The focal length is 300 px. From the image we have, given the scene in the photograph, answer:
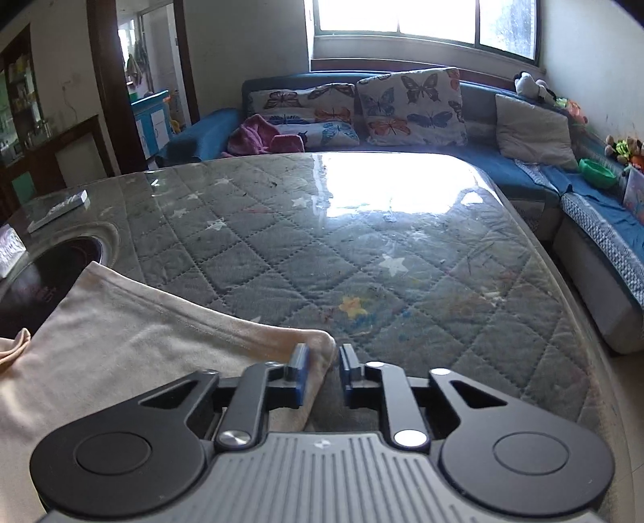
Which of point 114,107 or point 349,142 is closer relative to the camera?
point 349,142

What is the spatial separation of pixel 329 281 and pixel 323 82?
168.2 centimetres

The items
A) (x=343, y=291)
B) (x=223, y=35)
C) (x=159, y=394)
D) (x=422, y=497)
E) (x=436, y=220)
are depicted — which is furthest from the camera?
(x=223, y=35)

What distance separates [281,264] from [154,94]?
401.0cm

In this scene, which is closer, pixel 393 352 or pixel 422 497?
pixel 422 497

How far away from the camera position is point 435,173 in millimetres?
392

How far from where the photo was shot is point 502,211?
1.030 ft

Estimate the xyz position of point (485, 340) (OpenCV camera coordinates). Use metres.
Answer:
(0.115, 0.043, 0.187)

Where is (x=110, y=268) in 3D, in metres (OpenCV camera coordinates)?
(-0.237, -0.012, 0.275)

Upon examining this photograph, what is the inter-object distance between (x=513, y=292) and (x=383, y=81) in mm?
1602

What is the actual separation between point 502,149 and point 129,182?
182.8cm

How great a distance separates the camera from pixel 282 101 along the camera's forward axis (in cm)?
145.4

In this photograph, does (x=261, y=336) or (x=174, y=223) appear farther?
(x=174, y=223)

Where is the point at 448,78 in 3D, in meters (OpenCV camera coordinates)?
(0.711, -1.140, 1.304)

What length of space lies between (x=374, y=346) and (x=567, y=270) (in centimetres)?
149.0

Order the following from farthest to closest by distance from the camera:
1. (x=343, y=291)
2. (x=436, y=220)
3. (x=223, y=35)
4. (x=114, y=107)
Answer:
(x=114, y=107)
(x=223, y=35)
(x=436, y=220)
(x=343, y=291)

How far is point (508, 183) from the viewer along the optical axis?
3.675 ft

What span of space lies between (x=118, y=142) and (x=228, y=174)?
2.33 metres

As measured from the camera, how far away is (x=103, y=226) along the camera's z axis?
0.35 m

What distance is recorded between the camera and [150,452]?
0.05m

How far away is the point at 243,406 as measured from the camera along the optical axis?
7.1cm

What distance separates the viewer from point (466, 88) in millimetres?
1383

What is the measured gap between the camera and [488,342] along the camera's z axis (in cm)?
18.5
